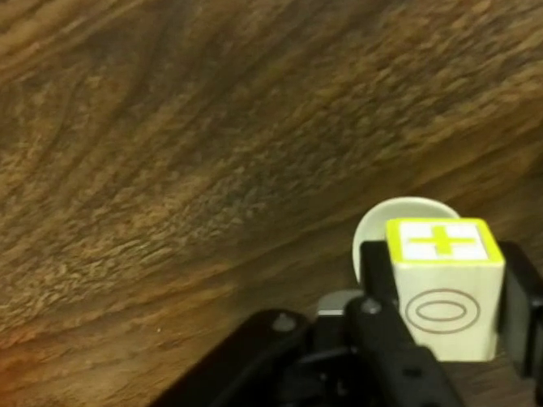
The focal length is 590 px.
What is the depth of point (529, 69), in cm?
17.2
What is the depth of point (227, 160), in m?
0.19
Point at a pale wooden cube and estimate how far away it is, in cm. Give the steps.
Location: (445, 252)
Endpoints: (445, 219), (445, 360)
Size in pixels = 360 - 219 = 141 px
Real size: about 3.9 cm
Distance = focal length * real size / size in pixels = 590 * 3.9 / 141 = 16.3 cm
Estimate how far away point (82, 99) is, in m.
0.19
